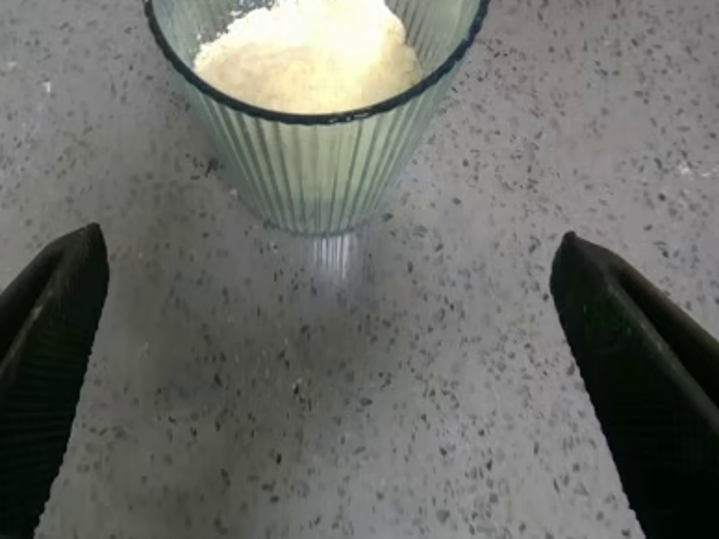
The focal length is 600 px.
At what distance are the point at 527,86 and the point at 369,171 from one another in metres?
0.121

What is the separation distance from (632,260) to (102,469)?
0.216 meters

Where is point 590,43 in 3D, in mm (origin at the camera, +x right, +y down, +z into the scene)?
(96, -96, 269)

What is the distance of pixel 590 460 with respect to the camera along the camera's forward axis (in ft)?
0.738

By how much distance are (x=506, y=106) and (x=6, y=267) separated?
0.710ft

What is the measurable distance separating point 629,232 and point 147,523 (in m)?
0.213

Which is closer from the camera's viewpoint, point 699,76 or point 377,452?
point 377,452

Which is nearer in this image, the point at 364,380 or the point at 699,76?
the point at 364,380

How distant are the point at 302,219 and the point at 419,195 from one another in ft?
0.184

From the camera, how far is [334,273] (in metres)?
0.236

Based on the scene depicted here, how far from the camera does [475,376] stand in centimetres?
22.9

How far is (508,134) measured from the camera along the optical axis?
255 millimetres

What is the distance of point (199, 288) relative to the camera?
0.230 metres

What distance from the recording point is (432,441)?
222 millimetres

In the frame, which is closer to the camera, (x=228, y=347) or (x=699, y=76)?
(x=228, y=347)

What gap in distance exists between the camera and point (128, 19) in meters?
0.259

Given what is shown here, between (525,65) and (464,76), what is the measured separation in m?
0.026

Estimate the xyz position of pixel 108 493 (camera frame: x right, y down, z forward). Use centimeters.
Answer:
(-9.2, 8.3, 20.8)

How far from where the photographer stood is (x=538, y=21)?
270 millimetres

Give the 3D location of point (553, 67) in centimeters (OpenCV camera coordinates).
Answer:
(8.0, -8.5, 26.5)

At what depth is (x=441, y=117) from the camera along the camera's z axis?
25.5cm
